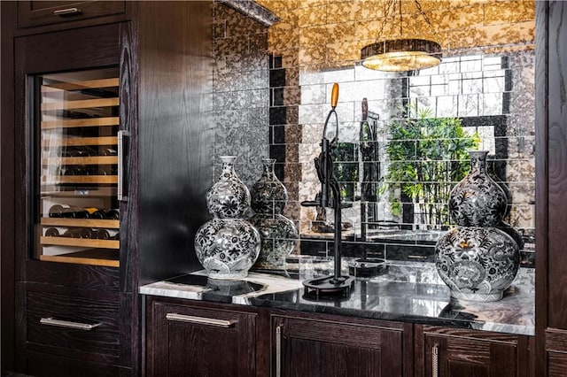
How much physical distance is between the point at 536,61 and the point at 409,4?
32.9 inches

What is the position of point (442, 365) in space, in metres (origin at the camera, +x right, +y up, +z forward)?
(0.49, -0.54, 1.66)

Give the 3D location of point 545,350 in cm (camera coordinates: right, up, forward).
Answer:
(74, -46, 154)

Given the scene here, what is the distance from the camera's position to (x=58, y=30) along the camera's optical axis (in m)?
2.29

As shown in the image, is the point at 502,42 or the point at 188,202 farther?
the point at 188,202

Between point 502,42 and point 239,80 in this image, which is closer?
point 502,42

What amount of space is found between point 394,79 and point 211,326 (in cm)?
125

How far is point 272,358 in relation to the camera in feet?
6.22

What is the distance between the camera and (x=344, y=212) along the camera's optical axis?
2375mm

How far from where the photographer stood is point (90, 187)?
90.9 inches

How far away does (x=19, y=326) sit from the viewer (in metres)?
2.38

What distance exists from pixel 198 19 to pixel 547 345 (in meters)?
2.00

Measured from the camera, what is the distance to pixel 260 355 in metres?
1.92

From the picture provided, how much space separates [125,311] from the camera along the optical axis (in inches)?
85.4

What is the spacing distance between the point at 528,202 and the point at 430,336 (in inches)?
28.8

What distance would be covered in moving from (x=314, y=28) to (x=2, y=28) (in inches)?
55.0

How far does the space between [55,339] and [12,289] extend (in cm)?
31

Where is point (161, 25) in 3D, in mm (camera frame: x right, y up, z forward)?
(-518, 696, 2303)

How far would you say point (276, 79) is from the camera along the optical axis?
8.26ft

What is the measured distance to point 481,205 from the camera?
1.82 m
